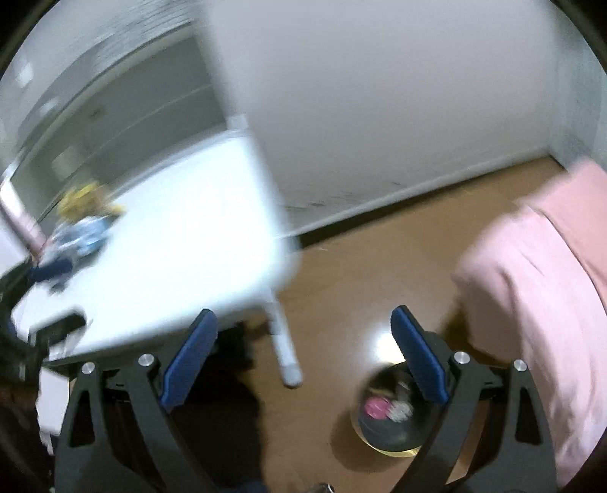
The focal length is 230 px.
Let me know whether the pale wall located at (379, 114) is farther from the camera than 40 inches.
Nope.

What depth does the camera see the white table leg at (inches)? Round it. Say it as you would aloud.
Thirty inches.

Camera-to-wooden floor located at (360, 273) range (inches)? Round it. Say it as you would aloud.
Thirty-six inches.

